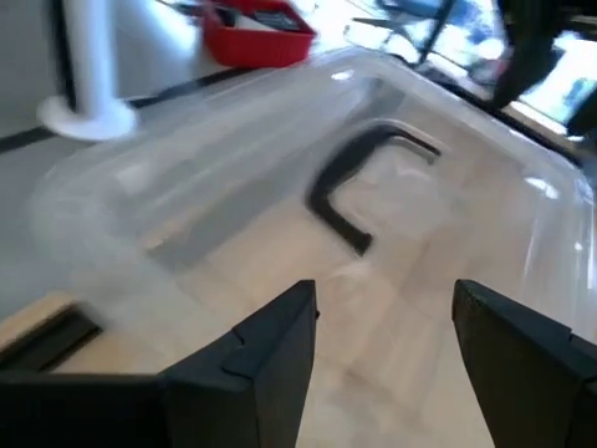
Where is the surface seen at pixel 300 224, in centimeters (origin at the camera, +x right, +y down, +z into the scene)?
(0.3, 0.1, 37.5)

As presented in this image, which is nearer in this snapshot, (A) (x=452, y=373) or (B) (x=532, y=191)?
(A) (x=452, y=373)

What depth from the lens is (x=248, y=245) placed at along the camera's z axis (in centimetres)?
34.2

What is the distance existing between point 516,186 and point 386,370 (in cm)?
38.3

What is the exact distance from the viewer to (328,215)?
39.4cm

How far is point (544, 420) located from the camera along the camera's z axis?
6.0cm

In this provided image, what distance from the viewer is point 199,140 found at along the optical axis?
420mm

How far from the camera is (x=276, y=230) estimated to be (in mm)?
363

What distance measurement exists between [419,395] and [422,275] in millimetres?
118

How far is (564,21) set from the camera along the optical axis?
10.25 inches

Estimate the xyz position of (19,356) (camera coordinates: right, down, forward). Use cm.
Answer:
(-15.5, 7.4, 23.8)

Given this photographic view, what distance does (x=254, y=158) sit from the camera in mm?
423

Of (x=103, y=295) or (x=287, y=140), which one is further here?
(x=287, y=140)

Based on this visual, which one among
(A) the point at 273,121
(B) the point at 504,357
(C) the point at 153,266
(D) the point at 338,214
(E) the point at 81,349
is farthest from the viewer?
(A) the point at 273,121

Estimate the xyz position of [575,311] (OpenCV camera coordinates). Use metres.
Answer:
(0.295, 0.094, 0.398)

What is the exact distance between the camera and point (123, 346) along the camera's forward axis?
26.3 centimetres

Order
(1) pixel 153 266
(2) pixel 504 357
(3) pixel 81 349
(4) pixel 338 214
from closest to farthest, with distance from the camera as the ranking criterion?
(2) pixel 504 357, (3) pixel 81 349, (1) pixel 153 266, (4) pixel 338 214

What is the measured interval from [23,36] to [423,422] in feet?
6.509

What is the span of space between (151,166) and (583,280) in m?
0.487

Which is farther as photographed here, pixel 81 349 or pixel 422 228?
pixel 422 228

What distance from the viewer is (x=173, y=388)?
0.126 ft

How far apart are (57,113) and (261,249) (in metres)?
1.335

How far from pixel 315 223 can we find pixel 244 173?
0.087 metres
